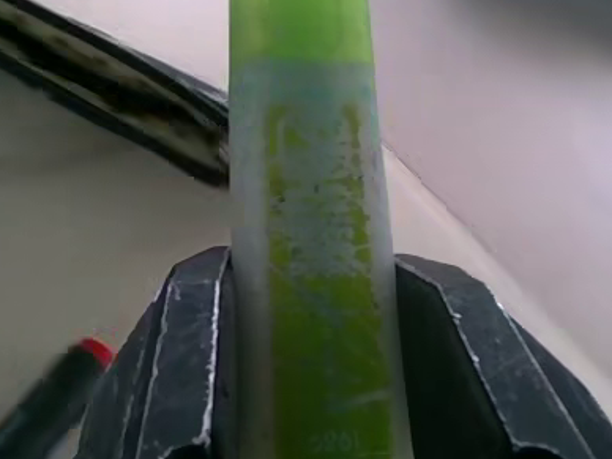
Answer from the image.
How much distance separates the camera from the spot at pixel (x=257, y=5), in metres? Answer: Looks like 0.098 m.
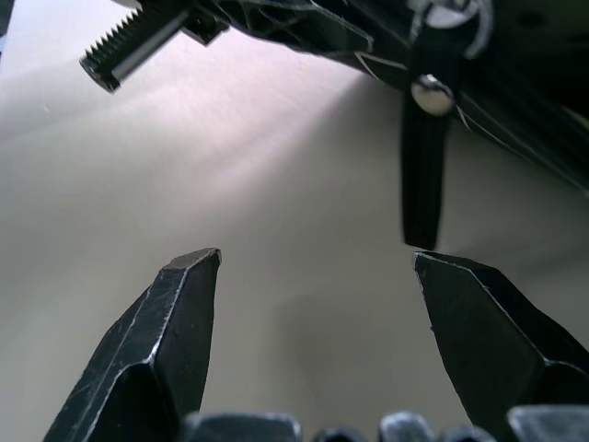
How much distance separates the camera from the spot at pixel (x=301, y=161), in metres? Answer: Looks like 0.154 m.
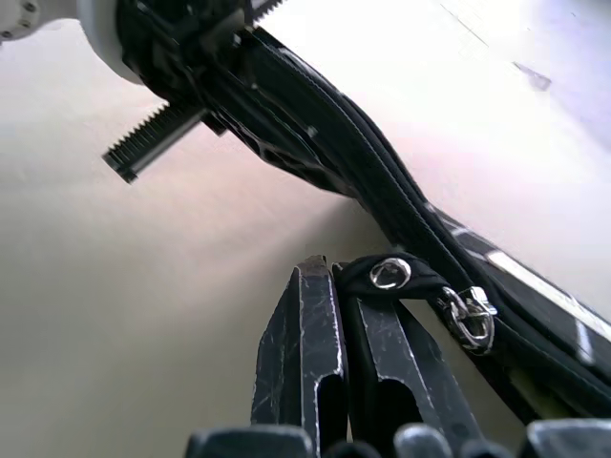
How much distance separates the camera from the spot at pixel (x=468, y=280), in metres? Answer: Looks like 0.076 m.
